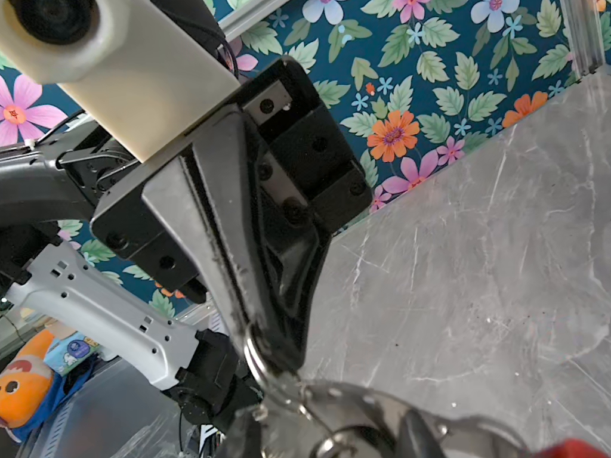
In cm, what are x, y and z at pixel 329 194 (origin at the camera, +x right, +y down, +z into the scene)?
(1.1, -1.5, 17.4)

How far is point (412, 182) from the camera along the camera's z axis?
2.655 feet

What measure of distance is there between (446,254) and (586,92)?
1.224 ft

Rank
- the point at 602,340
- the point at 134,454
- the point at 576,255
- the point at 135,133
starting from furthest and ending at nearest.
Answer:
the point at 134,454
the point at 576,255
the point at 602,340
the point at 135,133

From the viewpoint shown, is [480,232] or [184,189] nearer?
[184,189]

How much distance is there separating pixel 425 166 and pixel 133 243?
71.5 centimetres

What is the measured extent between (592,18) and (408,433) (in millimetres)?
839

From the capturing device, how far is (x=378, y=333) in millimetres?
561

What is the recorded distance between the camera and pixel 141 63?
0.457 ft

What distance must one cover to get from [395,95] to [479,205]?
24.4 centimetres

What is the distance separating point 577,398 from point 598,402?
0.017m

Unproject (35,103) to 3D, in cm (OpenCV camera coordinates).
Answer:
(-42.3, -18.8, 64.1)

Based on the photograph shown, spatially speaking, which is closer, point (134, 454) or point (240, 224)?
point (240, 224)

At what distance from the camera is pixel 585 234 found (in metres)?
0.484

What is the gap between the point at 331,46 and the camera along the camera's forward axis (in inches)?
25.92

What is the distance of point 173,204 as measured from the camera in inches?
5.48

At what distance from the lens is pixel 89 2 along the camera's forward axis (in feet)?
0.364

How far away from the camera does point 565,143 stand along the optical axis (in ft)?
1.958

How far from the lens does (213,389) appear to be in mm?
501

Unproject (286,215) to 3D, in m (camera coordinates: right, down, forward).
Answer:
(-0.007, -0.006, 0.165)

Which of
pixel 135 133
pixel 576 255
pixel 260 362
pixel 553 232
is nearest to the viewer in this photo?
pixel 260 362

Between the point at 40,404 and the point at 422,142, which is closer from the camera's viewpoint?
the point at 422,142
